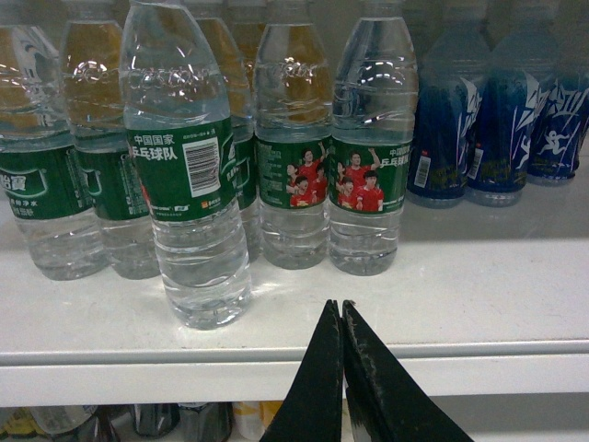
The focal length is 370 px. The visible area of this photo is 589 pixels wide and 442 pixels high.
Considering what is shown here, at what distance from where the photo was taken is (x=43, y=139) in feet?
0.863

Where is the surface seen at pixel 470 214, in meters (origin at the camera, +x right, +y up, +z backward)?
(0.199, 0.018, -0.430)

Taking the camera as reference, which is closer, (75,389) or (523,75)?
(75,389)

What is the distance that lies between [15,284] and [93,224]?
8.6 centimetres

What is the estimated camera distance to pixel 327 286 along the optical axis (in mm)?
308

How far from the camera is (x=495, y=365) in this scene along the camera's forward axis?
24.9cm

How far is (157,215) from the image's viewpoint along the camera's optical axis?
21.7 centimetres

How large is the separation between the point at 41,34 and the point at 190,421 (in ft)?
1.390

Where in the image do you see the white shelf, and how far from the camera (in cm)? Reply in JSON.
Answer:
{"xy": [479, 277], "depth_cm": 31.9}

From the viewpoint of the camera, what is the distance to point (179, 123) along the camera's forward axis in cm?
19.3

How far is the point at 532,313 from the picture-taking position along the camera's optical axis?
0.919ft

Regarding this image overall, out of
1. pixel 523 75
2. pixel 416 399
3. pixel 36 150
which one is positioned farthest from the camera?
pixel 523 75

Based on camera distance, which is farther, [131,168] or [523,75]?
[523,75]

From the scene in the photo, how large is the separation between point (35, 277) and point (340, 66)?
1.016ft

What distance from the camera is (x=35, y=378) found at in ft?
0.803

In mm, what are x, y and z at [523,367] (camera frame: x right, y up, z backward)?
(152, -95, -250)

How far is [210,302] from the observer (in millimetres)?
257

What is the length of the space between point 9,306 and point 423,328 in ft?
1.049
